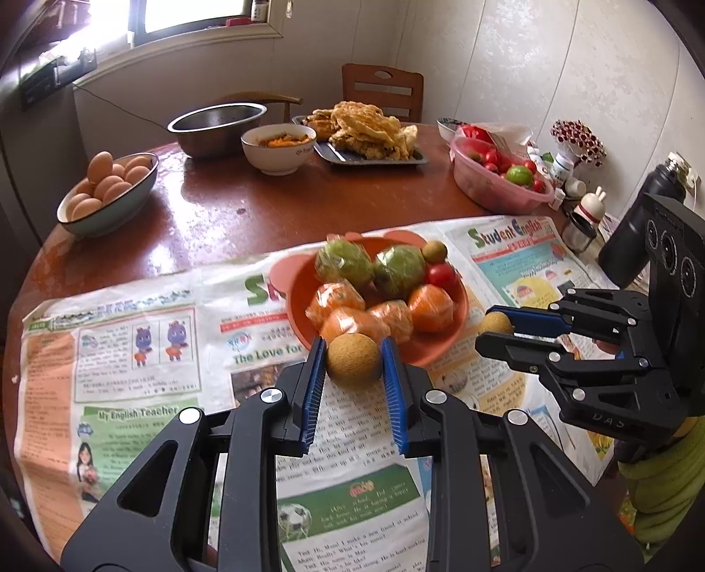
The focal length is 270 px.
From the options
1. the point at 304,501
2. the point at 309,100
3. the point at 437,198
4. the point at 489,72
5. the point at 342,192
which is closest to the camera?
the point at 304,501

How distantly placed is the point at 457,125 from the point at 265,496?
790 mm

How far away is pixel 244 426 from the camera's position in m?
0.063

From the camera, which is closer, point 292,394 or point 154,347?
point 292,394

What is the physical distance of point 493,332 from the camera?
5.57 inches

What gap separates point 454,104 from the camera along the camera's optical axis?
0.937 meters

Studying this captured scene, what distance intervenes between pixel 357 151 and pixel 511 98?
2.537ft

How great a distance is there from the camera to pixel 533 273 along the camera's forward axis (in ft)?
1.027

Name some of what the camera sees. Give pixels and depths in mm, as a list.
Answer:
- red tomato (441, 275): 231 mm
- steel bowl (216, 128): 331 mm
- small kiwi-like fruit (434, 251): 240 mm
- small round brown fruit (354, 360): 108 mm
- round wooden table (229, 220): 298 mm
- white bowl (278, 148): 320 mm

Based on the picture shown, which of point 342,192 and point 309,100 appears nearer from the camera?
point 342,192

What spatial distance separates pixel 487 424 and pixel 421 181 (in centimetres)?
42.0

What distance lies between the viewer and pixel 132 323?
184 mm

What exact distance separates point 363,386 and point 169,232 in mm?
295

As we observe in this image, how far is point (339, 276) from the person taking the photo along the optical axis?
0.697 feet

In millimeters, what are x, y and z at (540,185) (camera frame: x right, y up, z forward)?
(333, 171, 376)

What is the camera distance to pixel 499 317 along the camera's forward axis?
0.151 m

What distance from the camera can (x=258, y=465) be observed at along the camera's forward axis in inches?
2.01

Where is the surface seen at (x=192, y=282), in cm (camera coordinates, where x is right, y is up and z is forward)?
(-14.9, -0.1, 22.3)
